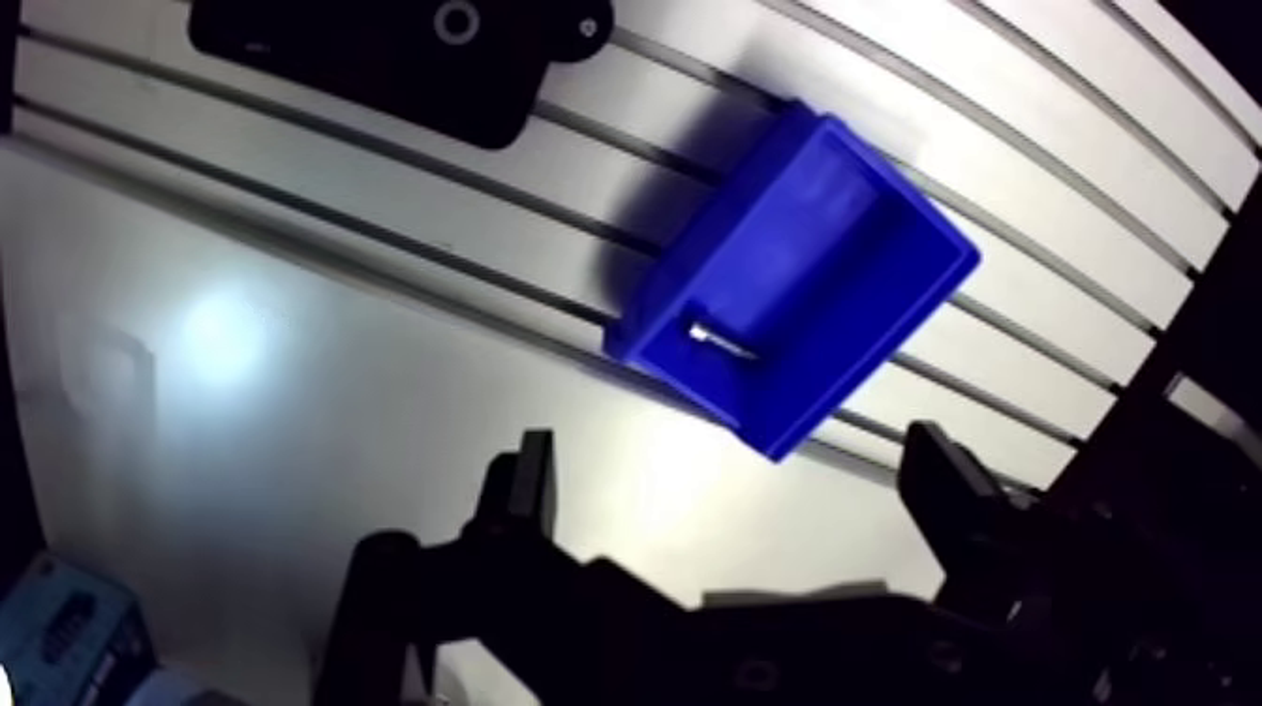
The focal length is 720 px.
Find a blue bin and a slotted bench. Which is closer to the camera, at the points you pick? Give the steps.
Blue bin: at (680, 278), depth ≈ 32.8 cm
Slotted bench: at (338, 376), depth ≈ 43.2 cm
Depths: 32.8 < 43.2
Closer to the camera: blue bin
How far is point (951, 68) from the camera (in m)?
0.32
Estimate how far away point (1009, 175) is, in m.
0.34
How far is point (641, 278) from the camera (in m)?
0.39
